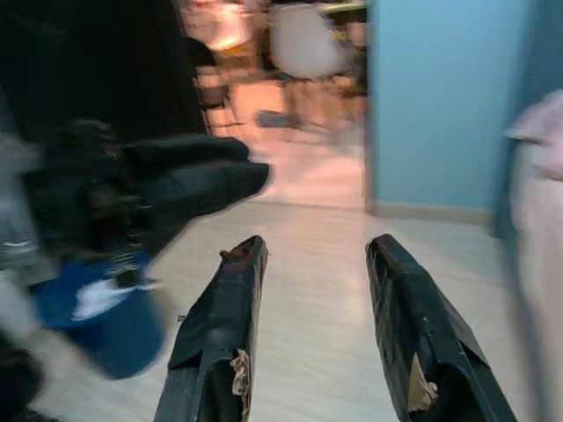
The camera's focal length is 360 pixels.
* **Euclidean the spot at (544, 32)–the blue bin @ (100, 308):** 1.30 m
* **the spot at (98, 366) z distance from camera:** 0.93 m
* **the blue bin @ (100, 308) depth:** 0.87 m
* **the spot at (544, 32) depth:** 0.90 m
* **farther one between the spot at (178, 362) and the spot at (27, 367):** the spot at (27, 367)
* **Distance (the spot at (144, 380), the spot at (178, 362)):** 1.08 m
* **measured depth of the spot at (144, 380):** 0.98 m
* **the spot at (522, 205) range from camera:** 0.91 m
